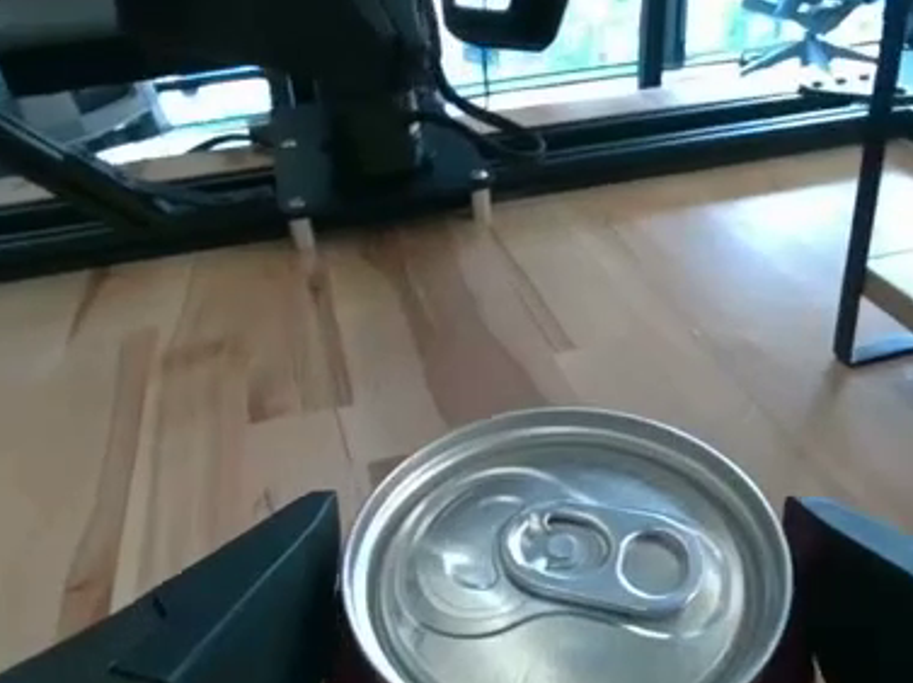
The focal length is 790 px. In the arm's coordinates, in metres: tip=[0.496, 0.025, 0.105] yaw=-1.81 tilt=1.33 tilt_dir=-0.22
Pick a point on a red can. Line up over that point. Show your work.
Red can: pixel (565, 609)
Spot straight below the gripper: (585, 530)
Gap right in the image ≈ -0.004 m
Gap up in the image ≈ -0.018 m
Image right, in the arm's axes = (cos(yaw), sin(yaw)) = (cos(-1.81), sin(-1.81)) = (-0.237, -0.972)
Image up, in the arm's axes = (-sin(yaw), cos(yaw)) = (0.972, -0.237)
Move = gap right × image right + gap up × image up = -0.004 × (-0.237, -0.972) + (-0.018) × (0.972, -0.237) = (-0.017, 0.008) m
Goal = tip + move = (0.496, 0.025) + (-0.017, 0.008) = (0.479, 0.033) m
Length of the move = √((-0.017)² + 0.008²) = 0.019 m
Lined up already (within 0.02 m)? 0.019 < 0.02, so yes
